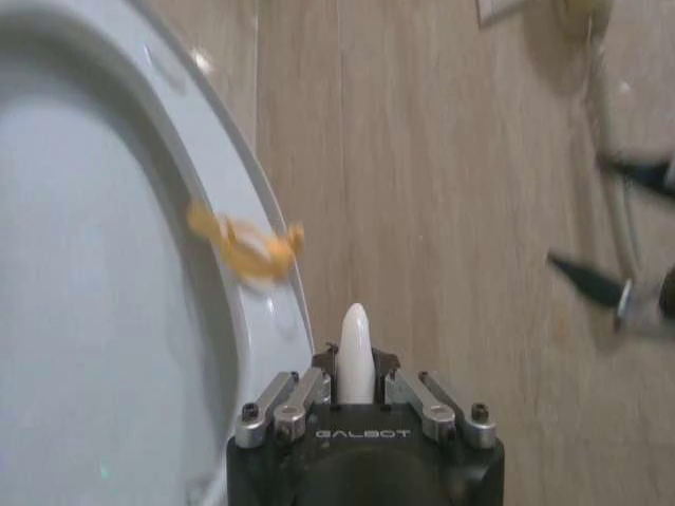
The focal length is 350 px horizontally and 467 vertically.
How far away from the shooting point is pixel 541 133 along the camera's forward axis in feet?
1.659

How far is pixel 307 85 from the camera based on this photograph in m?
0.758

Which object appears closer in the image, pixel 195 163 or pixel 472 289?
pixel 195 163

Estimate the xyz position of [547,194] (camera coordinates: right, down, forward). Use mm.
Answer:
(302, -63, 489)

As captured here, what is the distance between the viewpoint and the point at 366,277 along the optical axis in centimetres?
61.8

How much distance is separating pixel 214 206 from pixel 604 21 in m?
0.562

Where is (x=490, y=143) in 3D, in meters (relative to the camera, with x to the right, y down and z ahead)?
(0.242, -0.130, 0.542)

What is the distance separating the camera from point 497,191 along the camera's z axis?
1.725ft

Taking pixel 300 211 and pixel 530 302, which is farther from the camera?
pixel 300 211

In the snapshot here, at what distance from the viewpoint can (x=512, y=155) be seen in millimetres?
521

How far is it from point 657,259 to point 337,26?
24.99 inches

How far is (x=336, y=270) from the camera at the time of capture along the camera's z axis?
2.139 ft

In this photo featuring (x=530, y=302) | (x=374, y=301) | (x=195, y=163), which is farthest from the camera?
(x=374, y=301)

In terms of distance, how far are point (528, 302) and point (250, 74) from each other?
28.80 inches

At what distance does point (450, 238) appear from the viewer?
0.551 metres

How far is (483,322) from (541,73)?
0.978 feet

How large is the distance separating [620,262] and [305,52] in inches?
25.82

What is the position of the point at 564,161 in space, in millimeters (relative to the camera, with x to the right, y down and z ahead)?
(324, -98, 484)

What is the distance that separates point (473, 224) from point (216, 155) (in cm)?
39.9

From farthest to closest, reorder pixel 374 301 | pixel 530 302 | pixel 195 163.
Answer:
pixel 374 301 > pixel 530 302 > pixel 195 163

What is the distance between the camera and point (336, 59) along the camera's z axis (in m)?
0.730

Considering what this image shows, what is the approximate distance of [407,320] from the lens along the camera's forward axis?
0.568 meters

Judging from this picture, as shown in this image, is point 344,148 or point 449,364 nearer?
point 449,364
